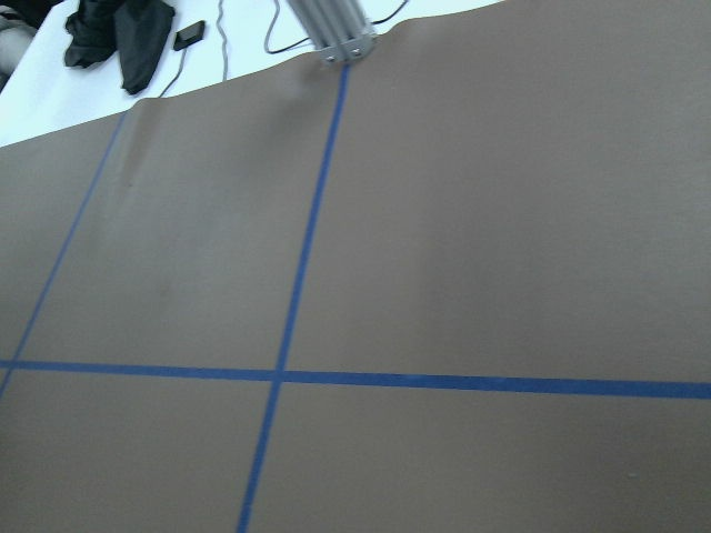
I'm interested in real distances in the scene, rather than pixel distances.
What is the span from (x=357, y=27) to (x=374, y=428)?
418 millimetres

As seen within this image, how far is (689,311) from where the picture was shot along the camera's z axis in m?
0.333

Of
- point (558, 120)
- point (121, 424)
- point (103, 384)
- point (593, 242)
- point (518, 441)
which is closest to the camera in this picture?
point (518, 441)

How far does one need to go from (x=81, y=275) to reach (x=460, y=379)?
0.509 meters

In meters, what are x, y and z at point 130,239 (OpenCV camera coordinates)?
(-0.280, -0.032, 0.638)

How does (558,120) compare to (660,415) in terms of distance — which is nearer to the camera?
(660,415)

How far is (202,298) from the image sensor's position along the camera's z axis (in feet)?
1.760

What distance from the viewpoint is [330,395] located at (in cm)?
42.1

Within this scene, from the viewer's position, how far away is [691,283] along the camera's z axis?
0.339 metres

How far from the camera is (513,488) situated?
333 millimetres

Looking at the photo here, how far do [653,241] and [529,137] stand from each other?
0.139 meters

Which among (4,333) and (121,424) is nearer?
(121,424)

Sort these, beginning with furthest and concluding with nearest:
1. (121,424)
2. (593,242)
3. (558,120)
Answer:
(121,424), (558,120), (593,242)

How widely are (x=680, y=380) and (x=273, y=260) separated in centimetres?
35.4

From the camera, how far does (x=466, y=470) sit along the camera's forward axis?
0.351 m

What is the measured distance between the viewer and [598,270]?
0.370m

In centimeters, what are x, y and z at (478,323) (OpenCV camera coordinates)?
(9.4, 4.5, 39.2)

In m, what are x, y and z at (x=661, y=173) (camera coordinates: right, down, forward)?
(0.227, -0.068, 0.380)

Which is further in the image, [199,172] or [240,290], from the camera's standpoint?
[199,172]

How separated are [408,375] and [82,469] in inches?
13.75

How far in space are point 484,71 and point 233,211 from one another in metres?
0.301

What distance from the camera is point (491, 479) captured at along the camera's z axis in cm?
34.1

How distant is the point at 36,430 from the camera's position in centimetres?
56.2
